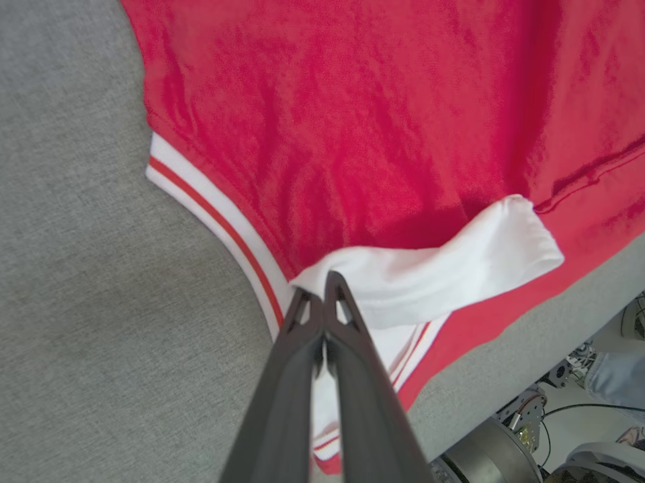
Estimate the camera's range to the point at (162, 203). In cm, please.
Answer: 13.8 cm
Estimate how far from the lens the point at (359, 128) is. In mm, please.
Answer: 156 mm
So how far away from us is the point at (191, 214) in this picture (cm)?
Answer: 14.1 cm
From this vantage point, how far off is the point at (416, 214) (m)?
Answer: 0.167 m
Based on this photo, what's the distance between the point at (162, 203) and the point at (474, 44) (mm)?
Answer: 174 mm
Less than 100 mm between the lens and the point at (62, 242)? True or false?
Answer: false
